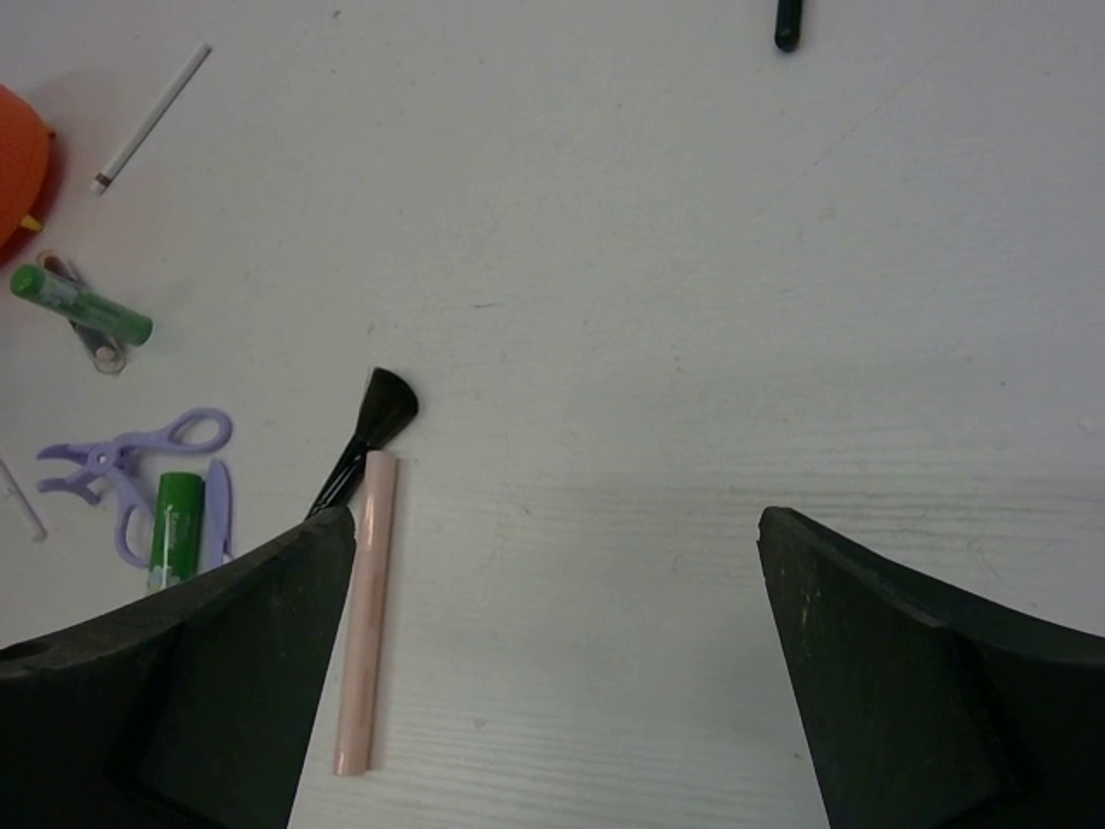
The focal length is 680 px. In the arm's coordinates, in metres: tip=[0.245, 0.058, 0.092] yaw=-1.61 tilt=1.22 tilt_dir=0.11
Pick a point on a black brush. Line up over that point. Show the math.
Black brush: at (389, 406)
Where the gripper would land: (669, 579)
Offset right in the picture ≈ -0.118 m
Offset up in the picture ≈ 0.080 m
Picture right, in the arm's axes = (cos(yaw), sin(yaw)) = (cos(-1.61), sin(-1.61)) = (-0.039, -0.999)
Picture up, in the arm's axes = (-sin(yaw), cos(yaw)) = (0.999, -0.039)
Move = offset right × picture right + offset up × picture up = -0.118 × (-0.039, -0.999) + 0.080 × (0.999, -0.039) = (0.085, 0.115) m
Target = tip + move = (0.245, 0.058) + (0.085, 0.115) = (0.330, 0.173) m
Length of the move = √(0.085² + 0.115²) = 0.143 m
Lined up before the move (within 0.02 m)? 0.143 ≥ 0.02, so no
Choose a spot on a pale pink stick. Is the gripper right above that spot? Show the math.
Pale pink stick: at (370, 565)
Where the gripper would land: (669, 579)
Offset right in the picture ≈ -0.123 m
Offset up in the picture ≈ 0.011 m
Picture right, in the arm's axes = (cos(yaw), sin(yaw)) = (cos(-1.61), sin(-1.61)) = (-0.039, -0.999)
Picture up, in the arm's axes = (-sin(yaw), cos(yaw)) = (0.999, -0.039)
Move = offset right × picture right + offset up × picture up = -0.123 × (-0.039, -0.999) + 0.011 × (0.999, -0.039) = (0.016, 0.122) m
Target = tip + move = (0.245, 0.058) + (0.016, 0.122) = (0.261, 0.180) m
Length of the move = √(0.016² + 0.122²) = 0.123 m
Lined up (within 0.02 m)? 0.123 ≥ 0.02, so no
